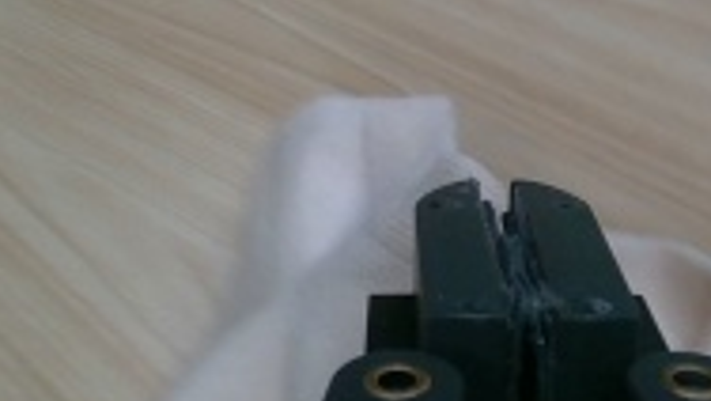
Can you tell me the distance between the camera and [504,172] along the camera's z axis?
17.8cm

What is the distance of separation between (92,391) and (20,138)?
0.07m

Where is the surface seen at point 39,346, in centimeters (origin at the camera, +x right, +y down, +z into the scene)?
(-6.4, 3.0, 17.5)

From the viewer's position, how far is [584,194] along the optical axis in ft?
0.56

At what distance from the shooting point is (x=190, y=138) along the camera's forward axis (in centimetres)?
19.9

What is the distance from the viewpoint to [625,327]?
7.0 cm

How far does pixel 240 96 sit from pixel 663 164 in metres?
0.10

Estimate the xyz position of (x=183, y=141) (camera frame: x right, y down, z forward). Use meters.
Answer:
(-0.040, -0.014, 0.199)

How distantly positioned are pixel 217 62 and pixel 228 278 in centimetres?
6.3

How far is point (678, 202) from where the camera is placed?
0.17 metres

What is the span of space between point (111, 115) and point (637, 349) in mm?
163

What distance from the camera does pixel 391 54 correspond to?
202mm

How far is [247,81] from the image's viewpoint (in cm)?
20.6

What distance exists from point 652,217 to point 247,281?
85mm

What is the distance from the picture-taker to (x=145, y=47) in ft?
0.72

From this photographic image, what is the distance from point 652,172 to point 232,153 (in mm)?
95

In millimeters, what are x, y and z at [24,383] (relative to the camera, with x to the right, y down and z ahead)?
(-66, 37, 171)

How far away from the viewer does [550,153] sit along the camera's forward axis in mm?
179
